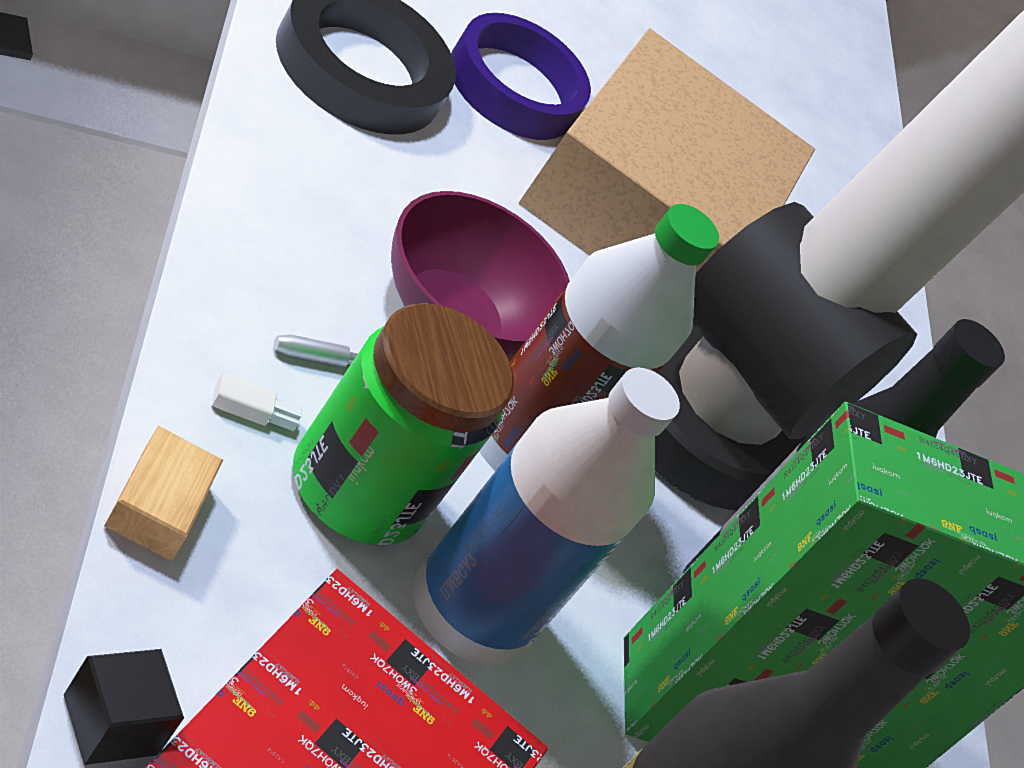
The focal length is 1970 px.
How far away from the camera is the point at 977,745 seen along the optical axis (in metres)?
1.131

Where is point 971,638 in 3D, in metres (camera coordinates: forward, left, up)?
(0.942, -0.219, -0.121)

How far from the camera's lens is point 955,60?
3.350 metres

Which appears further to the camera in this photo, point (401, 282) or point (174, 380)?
point (401, 282)

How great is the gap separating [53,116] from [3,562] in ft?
1.989

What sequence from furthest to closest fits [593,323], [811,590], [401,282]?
1. [401,282]
2. [593,323]
3. [811,590]

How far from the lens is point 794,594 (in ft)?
3.024

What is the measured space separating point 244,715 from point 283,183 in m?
0.381

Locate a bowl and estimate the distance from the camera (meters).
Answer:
[476, 264], 1.171 meters

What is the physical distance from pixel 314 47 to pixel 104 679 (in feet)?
1.637

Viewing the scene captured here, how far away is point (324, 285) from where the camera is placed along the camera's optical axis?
1.114 metres

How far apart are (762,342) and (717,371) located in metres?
0.048

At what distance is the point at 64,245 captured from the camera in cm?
209.2

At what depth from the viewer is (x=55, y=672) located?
2.864 ft

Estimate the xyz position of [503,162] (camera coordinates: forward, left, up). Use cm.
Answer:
(126.8, 0.5, 14.2)

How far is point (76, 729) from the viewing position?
0.854m

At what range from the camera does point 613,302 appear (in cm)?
100.2

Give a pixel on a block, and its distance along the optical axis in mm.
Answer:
[164, 493], 935 mm

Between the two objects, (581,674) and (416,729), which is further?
(581,674)
